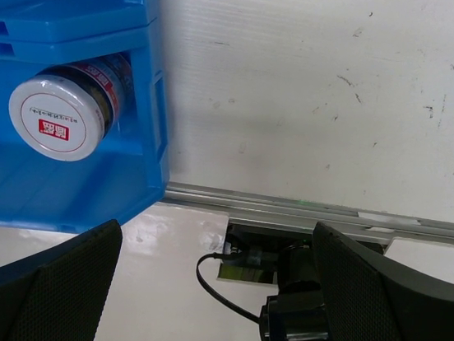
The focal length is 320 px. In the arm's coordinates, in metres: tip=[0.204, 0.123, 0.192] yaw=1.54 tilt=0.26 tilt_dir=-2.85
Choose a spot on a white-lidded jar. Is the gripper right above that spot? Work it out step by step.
White-lidded jar: at (66, 109)
Spot straight below the gripper: (240, 90)
Error right in the image ≈ -0.108 m
Error up in the image ≈ 0.021 m, ignoring height (the point only appears below the landing spot because of the viewpoint)
Image right, in the arm's axes = (cos(yaw), sin(yaw)) = (cos(1.54), sin(1.54)) = (0.031, 1.000)
Image up, in the arm's axes = (-sin(yaw), cos(yaw)) = (-1.000, 0.031)
Move = error right × image right + error up × image up = -0.108 × (0.031, 1.000) + 0.021 × (-1.000, 0.031) = (-0.024, -0.107) m
New position = tip + move = (0.204, 0.123) + (-0.024, -0.107) = (0.180, 0.016) m
Length of the move = √((-0.024)² + (-0.107)²) = 0.110 m
Lined up (within 0.02 m)? 0.110 ≥ 0.02, so no
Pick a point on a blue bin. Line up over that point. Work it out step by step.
Blue bin: at (21, 32)
Spot straight below the gripper: (240, 90)
Error right in the image ≈ -0.113 m
Error up in the image ≈ 0.068 m
Image right, in the arm's axes = (cos(yaw), sin(yaw)) = (cos(1.54), sin(1.54)) = (0.031, 1.000)
Image up, in the arm's axes = (-sin(yaw), cos(yaw)) = (-1.000, 0.031)
Move = error right × image right + error up × image up = -0.113 × (0.031, 1.000) + 0.068 × (-1.000, 0.031) = (-0.072, -0.111) m
New position = tip + move = (0.204, 0.123) + (-0.072, -0.111) = (0.132, 0.012) m
Length of the move = √((-0.072)² + (-0.111)²) = 0.132 m
Lined up before moving (within 0.02 m)? 0.132 ≥ 0.02, so no
